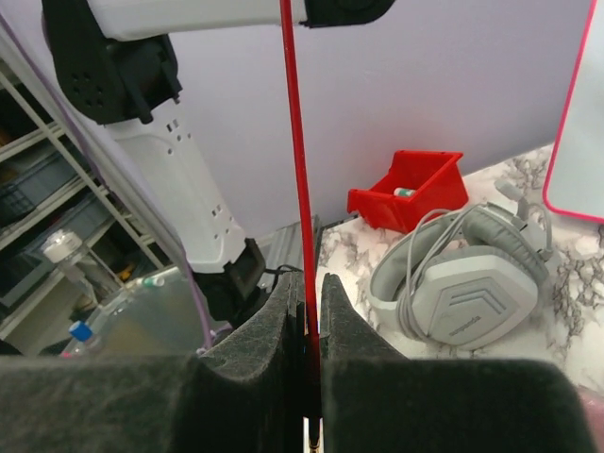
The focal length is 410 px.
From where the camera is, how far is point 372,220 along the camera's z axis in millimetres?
661

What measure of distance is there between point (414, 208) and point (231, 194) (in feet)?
1.305

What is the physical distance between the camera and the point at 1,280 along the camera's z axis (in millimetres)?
2118

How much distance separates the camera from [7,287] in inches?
83.85

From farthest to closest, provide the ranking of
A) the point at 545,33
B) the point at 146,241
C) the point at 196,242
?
1. the point at 146,241
2. the point at 545,33
3. the point at 196,242

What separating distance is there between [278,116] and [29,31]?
0.401m

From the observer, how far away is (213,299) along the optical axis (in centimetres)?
51.4

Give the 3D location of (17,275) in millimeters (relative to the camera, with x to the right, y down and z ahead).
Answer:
(-1458, 250, 2187)

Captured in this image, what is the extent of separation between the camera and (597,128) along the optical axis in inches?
16.69

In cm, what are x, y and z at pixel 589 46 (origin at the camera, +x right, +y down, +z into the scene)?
(32.6, -20.4, 43.9)

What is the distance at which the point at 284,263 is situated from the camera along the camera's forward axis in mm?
723

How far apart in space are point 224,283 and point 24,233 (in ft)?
7.254

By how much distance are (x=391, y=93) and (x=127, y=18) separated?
17.53 inches

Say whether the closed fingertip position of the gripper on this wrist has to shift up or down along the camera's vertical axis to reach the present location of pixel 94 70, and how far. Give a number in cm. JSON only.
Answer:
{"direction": "up", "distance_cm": 15.0}

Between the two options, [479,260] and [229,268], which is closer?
[479,260]

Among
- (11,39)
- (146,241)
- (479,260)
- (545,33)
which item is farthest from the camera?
(146,241)

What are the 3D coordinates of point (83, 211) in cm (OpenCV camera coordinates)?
(-127.3, -8.5, 247.4)

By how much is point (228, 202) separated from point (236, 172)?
0.233ft

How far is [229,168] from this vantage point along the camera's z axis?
78.4 cm

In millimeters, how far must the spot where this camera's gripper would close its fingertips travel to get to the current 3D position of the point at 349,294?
430

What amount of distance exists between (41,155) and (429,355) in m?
2.640

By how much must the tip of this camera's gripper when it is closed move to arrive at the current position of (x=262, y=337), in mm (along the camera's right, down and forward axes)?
(-13, 3, -63)

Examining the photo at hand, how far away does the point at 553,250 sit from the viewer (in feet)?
1.174

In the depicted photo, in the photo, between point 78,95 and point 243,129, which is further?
point 243,129

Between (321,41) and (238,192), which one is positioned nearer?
(321,41)

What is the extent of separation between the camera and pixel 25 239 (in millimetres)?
2255

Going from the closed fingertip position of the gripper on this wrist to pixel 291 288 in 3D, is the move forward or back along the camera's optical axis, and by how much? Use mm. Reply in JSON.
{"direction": "back", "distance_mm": 26}
